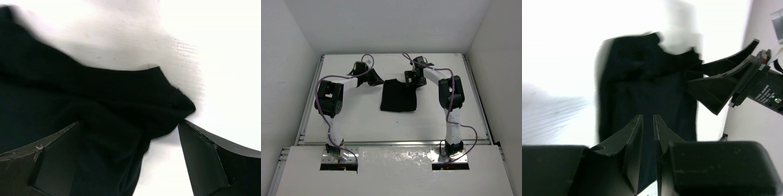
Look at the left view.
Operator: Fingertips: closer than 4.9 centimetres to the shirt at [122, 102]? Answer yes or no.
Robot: Yes
